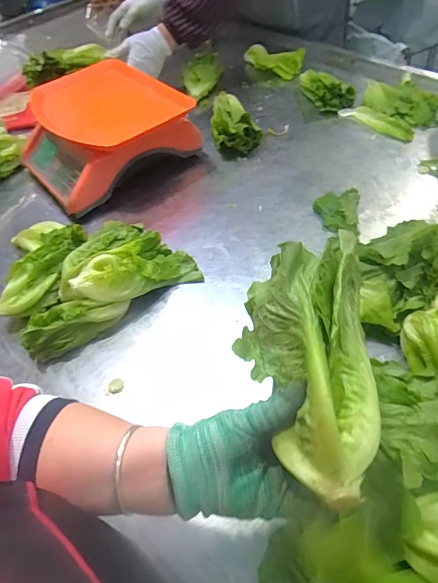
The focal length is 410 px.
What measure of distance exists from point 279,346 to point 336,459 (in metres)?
0.095

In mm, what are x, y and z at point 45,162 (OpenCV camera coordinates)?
(-344, -256, 827)

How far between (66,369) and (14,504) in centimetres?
33.8

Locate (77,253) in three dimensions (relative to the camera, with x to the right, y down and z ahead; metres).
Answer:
(-0.217, -0.058, 0.636)

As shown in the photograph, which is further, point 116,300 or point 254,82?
point 254,82

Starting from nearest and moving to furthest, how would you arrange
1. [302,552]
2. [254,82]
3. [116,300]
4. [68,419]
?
[68,419], [302,552], [116,300], [254,82]

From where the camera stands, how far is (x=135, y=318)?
0.611 metres

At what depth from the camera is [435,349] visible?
0.456 metres

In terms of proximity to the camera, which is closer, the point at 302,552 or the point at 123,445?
the point at 123,445

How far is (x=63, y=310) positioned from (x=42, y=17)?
1396mm

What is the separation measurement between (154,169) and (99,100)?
19.0 centimetres

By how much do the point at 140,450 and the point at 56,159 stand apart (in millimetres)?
670

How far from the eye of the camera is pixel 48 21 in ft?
4.823

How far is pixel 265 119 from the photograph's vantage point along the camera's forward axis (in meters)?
0.933

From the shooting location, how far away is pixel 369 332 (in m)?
0.554

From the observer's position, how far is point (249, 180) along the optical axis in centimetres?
79.5

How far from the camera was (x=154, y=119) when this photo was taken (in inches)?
33.10

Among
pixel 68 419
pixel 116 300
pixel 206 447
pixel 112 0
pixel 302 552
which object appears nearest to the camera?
pixel 206 447

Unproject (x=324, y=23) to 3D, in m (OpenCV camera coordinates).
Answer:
(0.292, -0.746, 1.151)

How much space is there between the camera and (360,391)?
0.284 meters

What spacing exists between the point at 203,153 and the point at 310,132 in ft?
0.761

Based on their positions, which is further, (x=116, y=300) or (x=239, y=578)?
(x=116, y=300)

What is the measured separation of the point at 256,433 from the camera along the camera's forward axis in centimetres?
29.5
